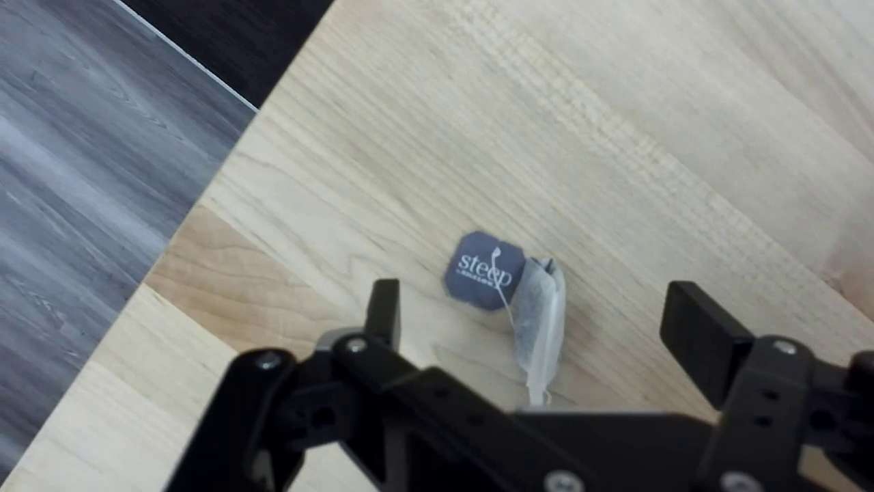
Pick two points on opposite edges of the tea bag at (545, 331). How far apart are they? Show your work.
True size ≈ 1.9 cm
Endpoints: (514, 330), (563, 333)
Size in the image = √((563 − 514)² + (333 − 330)²) = 49 px
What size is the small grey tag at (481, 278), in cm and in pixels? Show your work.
True size ≈ 2.7 cm
Endpoints: (471, 304), (498, 239)
Size in the image = √((498 − 471)² + (304 − 239)²) = 70 px
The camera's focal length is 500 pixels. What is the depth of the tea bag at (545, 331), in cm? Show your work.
Depth = focal length × true size / size in the image = 500 × 1.9 / 49 = 19.4 cm
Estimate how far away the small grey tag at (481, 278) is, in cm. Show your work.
Depth = focal length × true size / size in the image = 500 × 2.7 / 70 = 19.3 cm
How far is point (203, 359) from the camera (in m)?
0.209
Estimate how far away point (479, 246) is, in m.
0.193
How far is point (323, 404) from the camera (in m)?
0.112
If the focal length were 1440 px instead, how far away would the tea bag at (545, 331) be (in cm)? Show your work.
Depth = focal length × true size / size in the image = 1440 × 1.9 / 49 = 55.8 cm
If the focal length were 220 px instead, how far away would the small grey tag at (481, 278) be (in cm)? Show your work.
Depth = focal length × true size / size in the image = 220 × 2.7 / 70 = 8.5 cm
